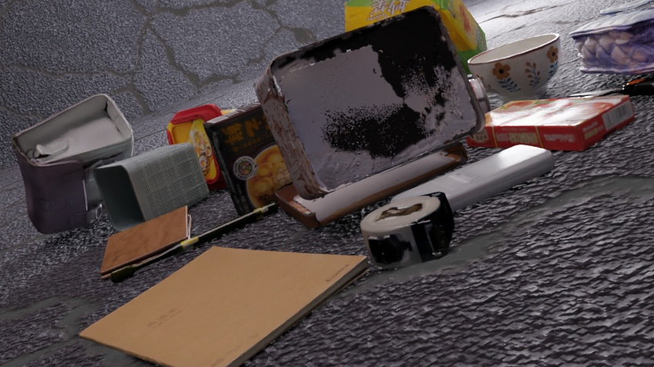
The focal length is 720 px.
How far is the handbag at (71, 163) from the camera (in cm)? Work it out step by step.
Edge pixels: (25, 193), (133, 138)
Actual size across the line of sight: about 17.0 cm
Size in pixels = sqrt((133 - 25)^2 + (193 - 138)^2) = 121 px
Distance from the camera = focal length * actual size / size in pixels = 720 * 17.0 / 121 = 101.2 cm
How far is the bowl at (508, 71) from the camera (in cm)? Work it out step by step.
Edge pixels: (470, 71), (561, 48)
Actual size across the line of sight: about 11.6 cm
Size in pixels = sqrt((561 - 470)^2 + (71 - 48)^2) = 94 px
Distance from the camera = focal length * actual size / size in pixels = 720 * 11.6 / 94 = 88.9 cm
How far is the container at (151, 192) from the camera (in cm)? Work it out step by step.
Edge pixels: (102, 204), (201, 168)
Actual size across the line of sight: about 13.7 cm
Size in pixels = sqrt((201 - 102)^2 + (204 - 168)^2) = 105 px
Distance from the camera = focal length * actual size / size in pixels = 720 * 13.7 / 105 = 93.9 cm
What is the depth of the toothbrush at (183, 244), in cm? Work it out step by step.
Edge pixels: (110, 279), (278, 205)
Actual size across the line of sight: about 19.1 cm
Size in pixels = sqrt((278 - 110)^2 + (279 - 205)^2) = 184 px
Distance from the camera = focal length * actual size / size in pixels = 720 * 19.1 / 184 = 74.7 cm
